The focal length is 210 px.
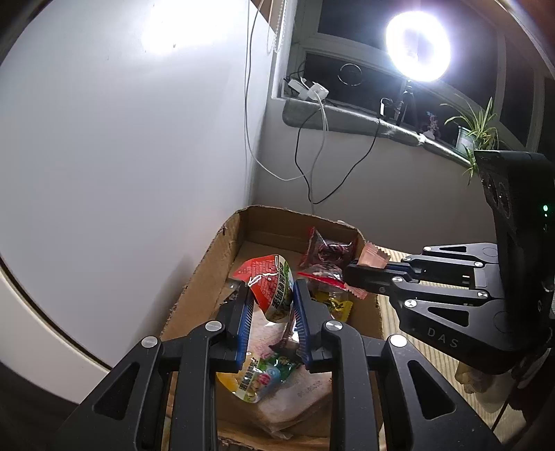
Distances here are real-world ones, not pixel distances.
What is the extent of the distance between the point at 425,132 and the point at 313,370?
138.6cm

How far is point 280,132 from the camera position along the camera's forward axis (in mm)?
560

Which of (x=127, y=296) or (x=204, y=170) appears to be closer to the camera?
(x=127, y=296)

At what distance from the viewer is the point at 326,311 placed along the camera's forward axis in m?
0.09

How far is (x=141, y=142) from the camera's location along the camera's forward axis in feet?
0.42

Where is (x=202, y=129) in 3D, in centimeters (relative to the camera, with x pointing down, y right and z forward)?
(-12.1, -8.4, 22.4)

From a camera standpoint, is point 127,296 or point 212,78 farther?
point 212,78

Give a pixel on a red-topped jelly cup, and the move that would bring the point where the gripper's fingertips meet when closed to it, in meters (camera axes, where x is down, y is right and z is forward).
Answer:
(268, 284), offset (-0.007, -0.002, -0.024)

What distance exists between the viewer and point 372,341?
72 millimetres

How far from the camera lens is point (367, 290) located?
14.2cm

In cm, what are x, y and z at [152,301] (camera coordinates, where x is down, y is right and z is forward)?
(7.3, -12.4, 18.5)

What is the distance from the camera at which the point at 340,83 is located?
1.08 meters

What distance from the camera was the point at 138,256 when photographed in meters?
0.16

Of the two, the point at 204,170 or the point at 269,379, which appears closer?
the point at 269,379

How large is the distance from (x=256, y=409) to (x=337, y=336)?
10.4cm

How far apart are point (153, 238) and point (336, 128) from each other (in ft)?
1.76

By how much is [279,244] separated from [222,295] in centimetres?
11.5

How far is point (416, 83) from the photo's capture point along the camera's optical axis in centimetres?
87.1
